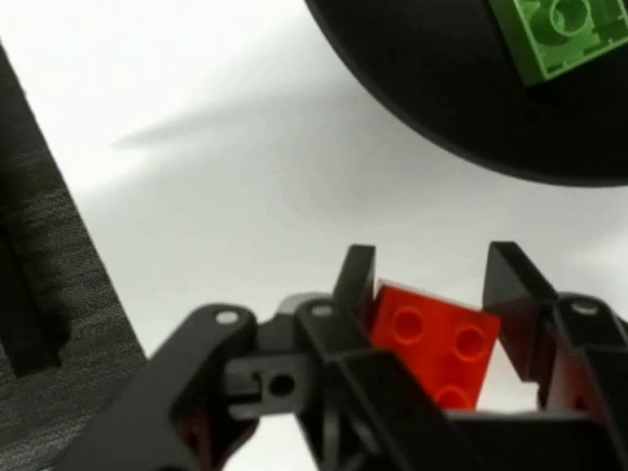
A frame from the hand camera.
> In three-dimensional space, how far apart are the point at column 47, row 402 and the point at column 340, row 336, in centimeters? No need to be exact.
108 centimeters
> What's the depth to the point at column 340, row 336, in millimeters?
113 millimeters
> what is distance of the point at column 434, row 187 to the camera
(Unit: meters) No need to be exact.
0.22 meters
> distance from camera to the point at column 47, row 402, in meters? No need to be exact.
1.04 meters
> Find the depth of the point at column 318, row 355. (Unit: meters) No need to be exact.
0.11 meters
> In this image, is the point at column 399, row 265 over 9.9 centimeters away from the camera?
Yep
